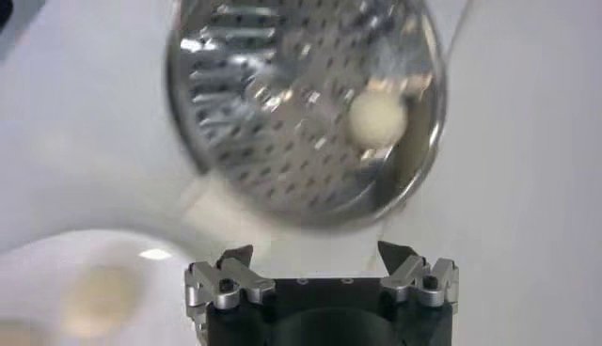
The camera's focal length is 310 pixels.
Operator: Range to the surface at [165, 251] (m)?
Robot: The depth is 0.400 m.
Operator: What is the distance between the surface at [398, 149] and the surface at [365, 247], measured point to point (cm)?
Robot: About 24.5 cm.
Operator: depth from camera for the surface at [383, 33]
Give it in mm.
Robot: Approximately 405 mm.
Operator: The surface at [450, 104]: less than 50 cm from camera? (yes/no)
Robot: No.
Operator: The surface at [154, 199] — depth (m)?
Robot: It's 0.415 m away.
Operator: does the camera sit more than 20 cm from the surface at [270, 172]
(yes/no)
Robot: Yes.
